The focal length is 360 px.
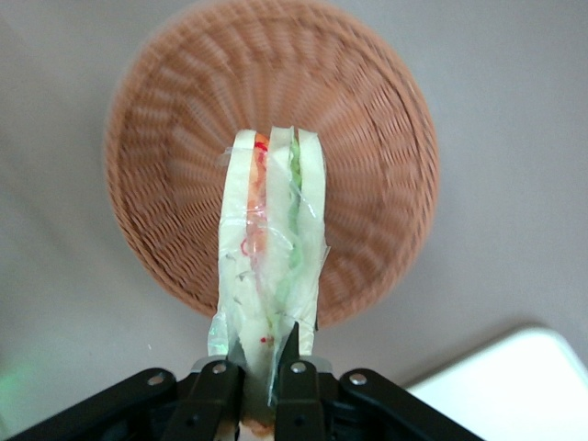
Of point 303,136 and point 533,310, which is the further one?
point 533,310

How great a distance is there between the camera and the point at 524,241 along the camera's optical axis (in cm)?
34.2

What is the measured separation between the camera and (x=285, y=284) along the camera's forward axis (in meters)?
0.138

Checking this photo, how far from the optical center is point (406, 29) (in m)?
0.307

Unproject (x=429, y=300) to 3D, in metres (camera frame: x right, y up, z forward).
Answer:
(0.140, -0.079, 0.374)

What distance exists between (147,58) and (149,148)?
85mm

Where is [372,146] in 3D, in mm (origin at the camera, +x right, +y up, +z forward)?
(70, 73, 329)

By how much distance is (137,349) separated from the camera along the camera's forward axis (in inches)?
17.77

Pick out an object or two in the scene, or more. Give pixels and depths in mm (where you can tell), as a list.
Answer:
- clear-wrapped triangular white-bread sandwich (271, 276)
- round reddish-brown wicker basket (367, 138): 327 mm

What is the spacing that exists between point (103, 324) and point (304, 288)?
0.407 m

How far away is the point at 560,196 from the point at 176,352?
0.450 metres

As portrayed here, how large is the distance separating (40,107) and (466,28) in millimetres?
428

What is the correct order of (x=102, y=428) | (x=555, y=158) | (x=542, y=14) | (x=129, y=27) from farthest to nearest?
(x=129, y=27)
(x=555, y=158)
(x=542, y=14)
(x=102, y=428)

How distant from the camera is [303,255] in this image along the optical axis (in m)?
0.143

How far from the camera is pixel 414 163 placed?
0.293 metres

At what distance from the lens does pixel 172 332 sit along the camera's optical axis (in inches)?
17.14

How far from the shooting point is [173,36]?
11.23 inches

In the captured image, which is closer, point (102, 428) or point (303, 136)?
point (102, 428)
